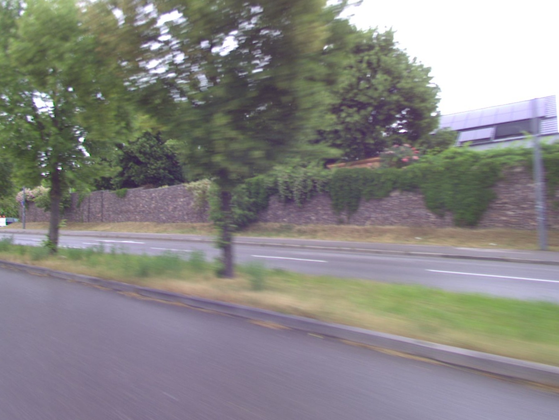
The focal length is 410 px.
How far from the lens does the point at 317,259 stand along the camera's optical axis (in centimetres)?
1347

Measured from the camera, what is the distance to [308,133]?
7.97 m

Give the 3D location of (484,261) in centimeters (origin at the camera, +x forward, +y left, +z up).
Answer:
(1243, -605, -147)

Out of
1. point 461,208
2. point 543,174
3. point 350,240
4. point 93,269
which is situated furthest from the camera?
point 350,240

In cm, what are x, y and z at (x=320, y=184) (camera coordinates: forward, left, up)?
(2320, -226, 140)

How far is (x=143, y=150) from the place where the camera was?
35456 mm

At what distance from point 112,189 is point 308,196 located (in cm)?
2680

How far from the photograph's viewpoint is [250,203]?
26.3 metres

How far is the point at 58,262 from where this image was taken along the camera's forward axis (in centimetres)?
1153

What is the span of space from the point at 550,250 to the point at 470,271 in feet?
21.3

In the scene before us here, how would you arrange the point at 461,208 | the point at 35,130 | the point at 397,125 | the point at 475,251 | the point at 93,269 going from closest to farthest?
the point at 93,269 < the point at 35,130 < the point at 475,251 < the point at 461,208 < the point at 397,125

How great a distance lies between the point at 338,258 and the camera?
1345 centimetres

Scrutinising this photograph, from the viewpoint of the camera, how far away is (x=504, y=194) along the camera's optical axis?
17901mm

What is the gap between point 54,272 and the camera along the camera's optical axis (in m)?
9.78

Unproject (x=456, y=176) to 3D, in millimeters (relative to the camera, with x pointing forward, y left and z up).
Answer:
(18924, -7959, 1471)

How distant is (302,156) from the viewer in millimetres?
7272

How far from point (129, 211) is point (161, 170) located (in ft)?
14.5

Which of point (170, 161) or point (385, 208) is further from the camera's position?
point (170, 161)

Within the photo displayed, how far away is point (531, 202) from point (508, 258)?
251 inches

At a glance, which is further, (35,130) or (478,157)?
(478,157)

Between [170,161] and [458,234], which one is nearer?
[458,234]

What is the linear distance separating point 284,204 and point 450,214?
376 inches

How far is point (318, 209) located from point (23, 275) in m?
16.0
